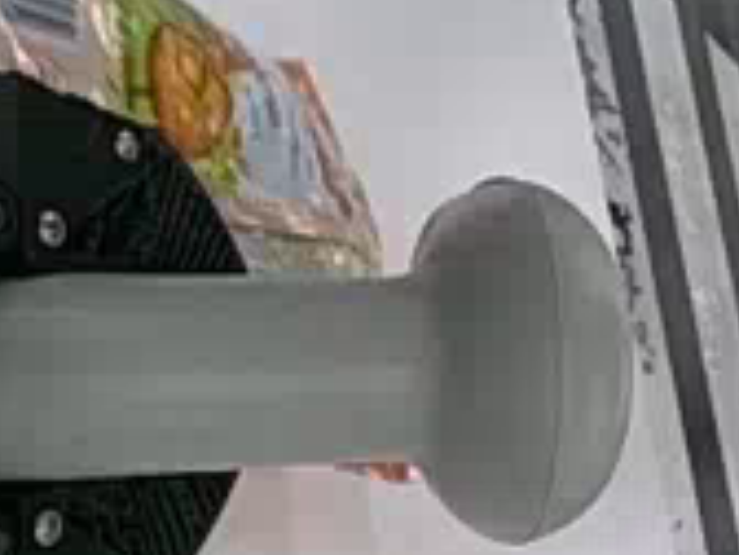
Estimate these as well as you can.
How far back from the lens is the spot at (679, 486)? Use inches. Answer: Maybe 104.2 inches.
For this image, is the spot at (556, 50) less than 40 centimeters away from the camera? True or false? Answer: false
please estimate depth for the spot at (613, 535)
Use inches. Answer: 21.5 inches or so.
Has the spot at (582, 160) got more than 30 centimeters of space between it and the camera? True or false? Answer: true
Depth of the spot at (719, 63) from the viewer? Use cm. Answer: I'd say 423.6 centimeters.
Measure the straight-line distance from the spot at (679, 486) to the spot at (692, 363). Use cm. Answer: I'd say 51.3 centimeters.
